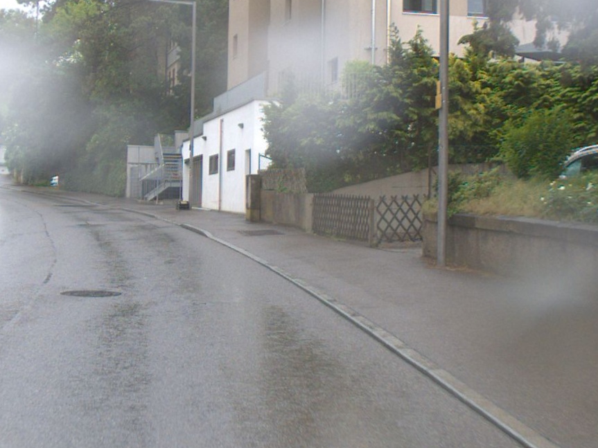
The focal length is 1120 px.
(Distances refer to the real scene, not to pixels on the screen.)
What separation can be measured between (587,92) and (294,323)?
54.8 feet

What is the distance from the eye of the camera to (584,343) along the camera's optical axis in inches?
388

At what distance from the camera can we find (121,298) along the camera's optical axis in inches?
552

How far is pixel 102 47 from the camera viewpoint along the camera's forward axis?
209 ft

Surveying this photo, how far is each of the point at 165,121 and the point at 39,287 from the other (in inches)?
1966

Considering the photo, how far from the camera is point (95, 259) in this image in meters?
20.2

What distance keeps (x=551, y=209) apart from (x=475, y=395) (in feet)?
24.3

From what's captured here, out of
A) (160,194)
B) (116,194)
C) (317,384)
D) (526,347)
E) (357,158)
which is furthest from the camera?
(116,194)

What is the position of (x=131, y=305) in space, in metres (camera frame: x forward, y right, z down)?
(13.26, -1.99, 0.93)

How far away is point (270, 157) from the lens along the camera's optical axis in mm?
37278

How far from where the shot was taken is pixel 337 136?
2722 cm

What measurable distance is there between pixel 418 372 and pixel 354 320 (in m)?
3.25

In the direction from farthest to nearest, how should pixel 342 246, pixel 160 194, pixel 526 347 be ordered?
pixel 160 194 → pixel 342 246 → pixel 526 347

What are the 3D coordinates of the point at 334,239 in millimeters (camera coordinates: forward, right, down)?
(25005, 774, 328)

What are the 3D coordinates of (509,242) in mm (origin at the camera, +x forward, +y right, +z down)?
(15338, 2847, 224)

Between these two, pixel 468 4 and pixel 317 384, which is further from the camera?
pixel 468 4

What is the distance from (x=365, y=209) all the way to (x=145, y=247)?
6.41 metres

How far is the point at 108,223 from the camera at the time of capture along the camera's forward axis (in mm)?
34898

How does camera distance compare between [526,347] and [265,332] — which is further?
[265,332]

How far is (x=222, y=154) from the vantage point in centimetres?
4261

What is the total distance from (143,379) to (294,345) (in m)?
2.21

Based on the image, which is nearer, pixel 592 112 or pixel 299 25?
pixel 592 112

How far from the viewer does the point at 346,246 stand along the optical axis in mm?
22555
